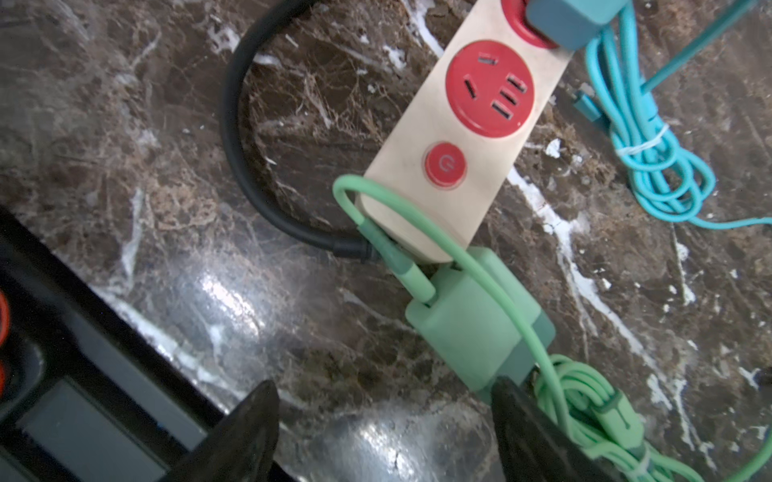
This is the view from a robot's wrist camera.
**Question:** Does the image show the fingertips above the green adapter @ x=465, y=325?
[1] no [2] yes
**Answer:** 1

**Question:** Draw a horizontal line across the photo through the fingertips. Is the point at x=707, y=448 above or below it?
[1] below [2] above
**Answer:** 1

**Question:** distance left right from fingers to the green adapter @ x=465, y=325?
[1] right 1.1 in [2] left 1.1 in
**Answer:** 1

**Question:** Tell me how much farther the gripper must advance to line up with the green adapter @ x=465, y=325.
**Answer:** 0.5 in

